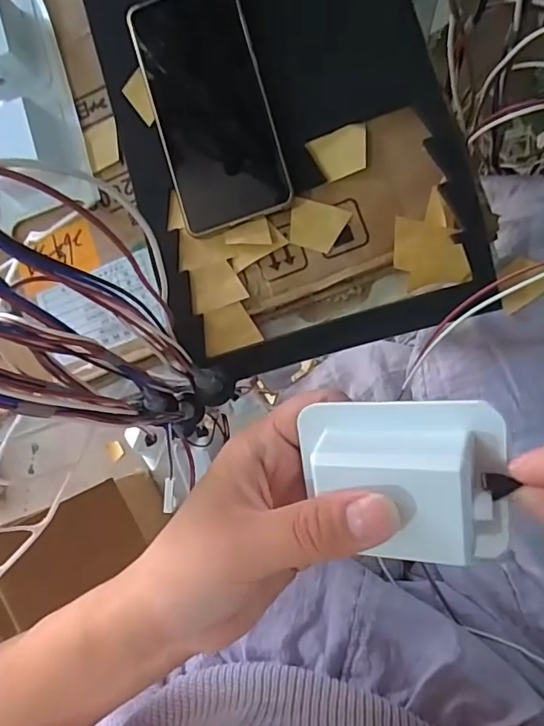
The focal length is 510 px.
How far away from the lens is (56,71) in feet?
1.26

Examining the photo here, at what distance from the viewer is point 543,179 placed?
0.39m

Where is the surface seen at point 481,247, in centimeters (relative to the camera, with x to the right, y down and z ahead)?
(13.1, -7.2, 32.7)

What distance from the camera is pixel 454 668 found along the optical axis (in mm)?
307

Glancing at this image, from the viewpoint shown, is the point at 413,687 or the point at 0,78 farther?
the point at 0,78

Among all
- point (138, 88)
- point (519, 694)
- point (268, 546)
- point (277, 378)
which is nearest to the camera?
point (268, 546)

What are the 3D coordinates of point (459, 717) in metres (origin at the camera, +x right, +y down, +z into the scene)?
(0.111, 0.210, 0.298)

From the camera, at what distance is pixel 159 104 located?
1.186 feet

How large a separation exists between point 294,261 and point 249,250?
0.107 ft

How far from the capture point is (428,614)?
323mm

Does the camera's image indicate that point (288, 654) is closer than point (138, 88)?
Yes

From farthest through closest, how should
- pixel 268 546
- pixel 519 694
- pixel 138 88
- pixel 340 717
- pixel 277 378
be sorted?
pixel 277 378
pixel 138 88
pixel 519 694
pixel 340 717
pixel 268 546

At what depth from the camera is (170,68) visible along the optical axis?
14.10 inches

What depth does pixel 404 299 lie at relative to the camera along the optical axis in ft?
1.16

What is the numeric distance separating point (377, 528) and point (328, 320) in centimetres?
21.3

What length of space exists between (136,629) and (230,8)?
0.38 meters

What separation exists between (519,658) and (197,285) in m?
0.33

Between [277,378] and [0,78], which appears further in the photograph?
[277,378]

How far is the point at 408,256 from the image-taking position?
1.078ft

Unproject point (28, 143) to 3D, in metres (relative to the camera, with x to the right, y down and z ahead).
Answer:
(-0.170, -0.152, 0.356)

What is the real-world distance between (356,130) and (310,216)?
0.06m

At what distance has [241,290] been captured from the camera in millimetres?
357

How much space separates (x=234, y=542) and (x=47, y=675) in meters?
0.14
